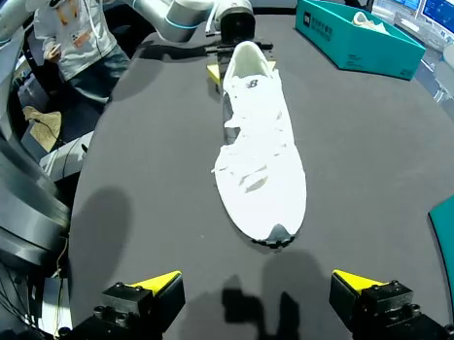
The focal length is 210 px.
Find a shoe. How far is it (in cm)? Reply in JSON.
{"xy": [259, 153], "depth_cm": 22.0}
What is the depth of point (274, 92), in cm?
23.7
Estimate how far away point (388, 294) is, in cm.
6.3
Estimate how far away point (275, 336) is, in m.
0.199
